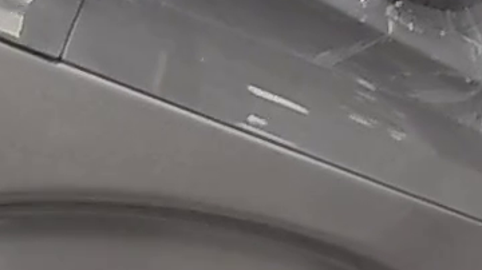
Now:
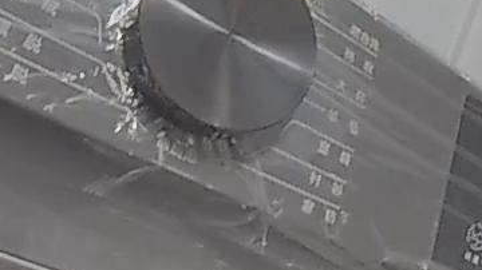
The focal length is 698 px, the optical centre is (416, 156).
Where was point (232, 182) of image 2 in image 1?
[456, 55]
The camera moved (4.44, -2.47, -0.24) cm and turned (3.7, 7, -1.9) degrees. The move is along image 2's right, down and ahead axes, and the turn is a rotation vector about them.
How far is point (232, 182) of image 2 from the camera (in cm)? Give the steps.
Match in image 1: (456, 55)
Lens distortion: small
Without the rotation = (456, 55) rotated by (-3.7, -7, 1.9) degrees = (373, 101)
Shift in x = 373 - 232 = 141 px
Pixels from centre = 373 - 416 = -43 px
Depth = (focal length * move right - pixels from centre * move ahead) / shift = (698 * 4.44 - (-43) * (-0.24)) / 141 = (3099.12 - 10.32) / 141 = 3088.8 / 141 = 21.9 cm
